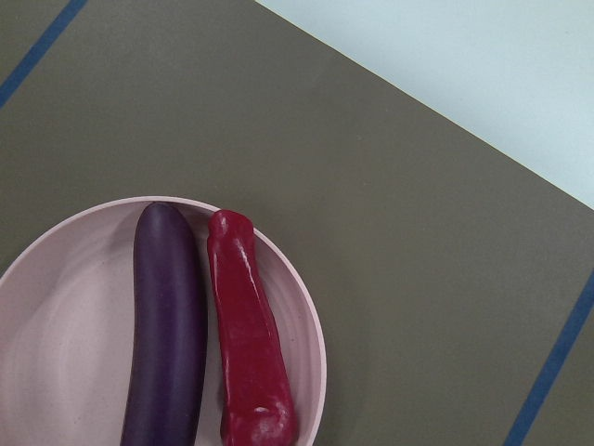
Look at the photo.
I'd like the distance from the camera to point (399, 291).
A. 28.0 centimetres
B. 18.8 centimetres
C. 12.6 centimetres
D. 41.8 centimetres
A.
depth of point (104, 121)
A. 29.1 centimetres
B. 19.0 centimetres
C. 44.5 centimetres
A.
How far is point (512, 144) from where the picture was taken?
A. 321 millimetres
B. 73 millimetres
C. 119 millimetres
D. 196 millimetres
A.
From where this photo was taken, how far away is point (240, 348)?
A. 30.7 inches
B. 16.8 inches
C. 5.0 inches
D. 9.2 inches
D.
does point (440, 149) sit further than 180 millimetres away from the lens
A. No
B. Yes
B.
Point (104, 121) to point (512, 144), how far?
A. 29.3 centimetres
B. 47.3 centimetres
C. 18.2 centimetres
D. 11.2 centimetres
A.
